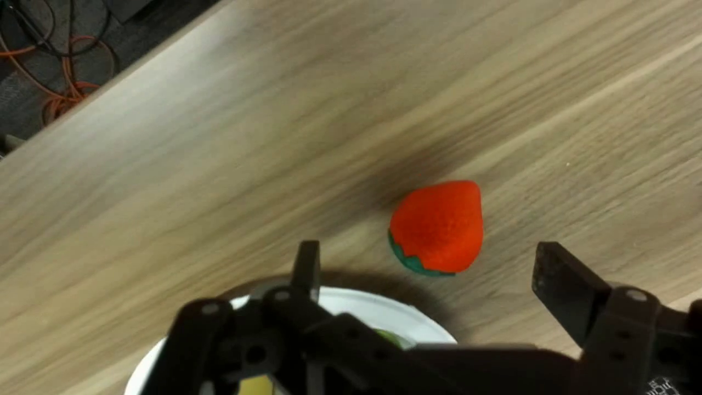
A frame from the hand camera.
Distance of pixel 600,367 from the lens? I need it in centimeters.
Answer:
That's 8.0 centimeters.
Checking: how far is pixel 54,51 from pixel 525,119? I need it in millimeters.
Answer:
The distance is about 1363 millimeters.
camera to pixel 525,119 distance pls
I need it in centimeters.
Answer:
Roughly 20.1 centimeters.
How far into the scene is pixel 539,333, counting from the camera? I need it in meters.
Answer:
0.260 meters or so.
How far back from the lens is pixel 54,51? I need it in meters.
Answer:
It's 1.129 meters away.
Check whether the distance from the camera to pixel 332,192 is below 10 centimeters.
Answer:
Nope
